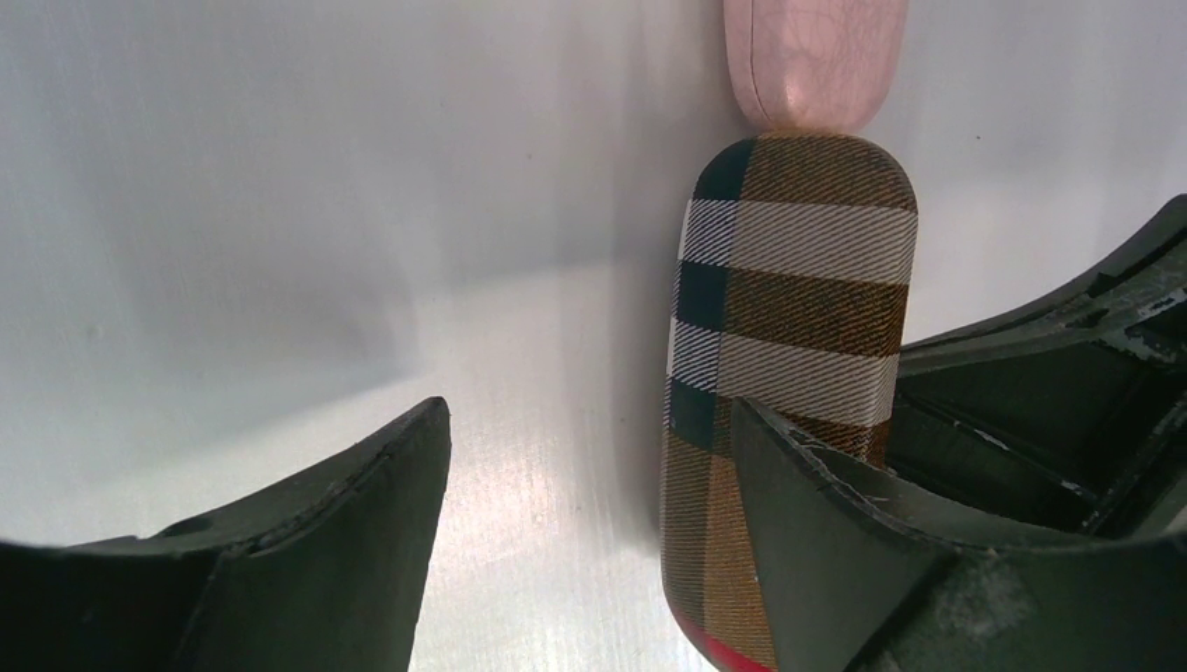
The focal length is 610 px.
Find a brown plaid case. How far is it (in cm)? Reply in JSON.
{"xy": [797, 237], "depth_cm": 13.6}
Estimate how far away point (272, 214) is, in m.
0.14
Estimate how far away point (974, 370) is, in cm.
16.3
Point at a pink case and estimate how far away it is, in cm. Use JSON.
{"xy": [809, 48], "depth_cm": 16.1}
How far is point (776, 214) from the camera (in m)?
0.14
